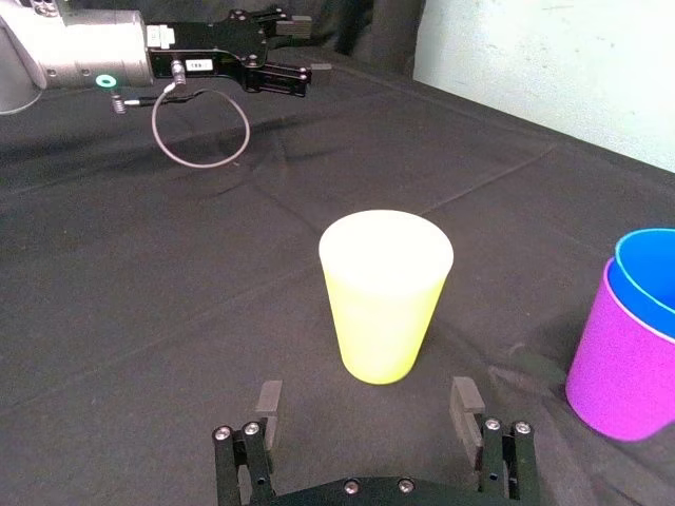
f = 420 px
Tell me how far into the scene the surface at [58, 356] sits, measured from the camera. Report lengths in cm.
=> 25.4 centimeters
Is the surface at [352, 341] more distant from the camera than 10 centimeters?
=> yes
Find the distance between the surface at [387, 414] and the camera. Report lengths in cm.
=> 22.2 centimeters
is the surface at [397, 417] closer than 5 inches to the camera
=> no
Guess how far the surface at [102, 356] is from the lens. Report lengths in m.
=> 0.253 meters
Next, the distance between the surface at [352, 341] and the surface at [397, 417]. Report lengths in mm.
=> 50 millimeters
